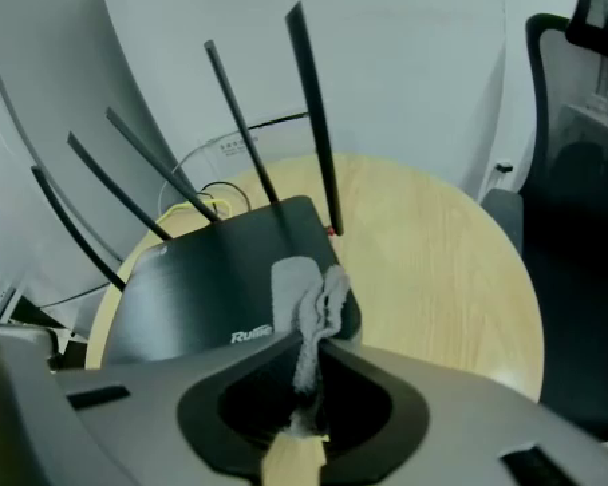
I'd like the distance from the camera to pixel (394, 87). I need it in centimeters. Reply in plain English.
The image puts pixel (394, 87) at a depth of 36.5 centimeters.

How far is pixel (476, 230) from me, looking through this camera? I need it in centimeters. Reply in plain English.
Pixel (476, 230) sits 19.4 centimeters from the camera.

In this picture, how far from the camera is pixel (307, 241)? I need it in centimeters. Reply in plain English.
The distance from the camera to pixel (307, 241) is 18.6 centimeters.

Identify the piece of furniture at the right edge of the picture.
A dark office chair

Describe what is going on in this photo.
A gripper holds a grey cloth against a black router with several upright antennas. The router sits on a round, light wood table near pale walls. A dark office chair stands off to the right.

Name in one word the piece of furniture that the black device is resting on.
Table

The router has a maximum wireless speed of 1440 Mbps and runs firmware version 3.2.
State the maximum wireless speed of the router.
1440 Mbps

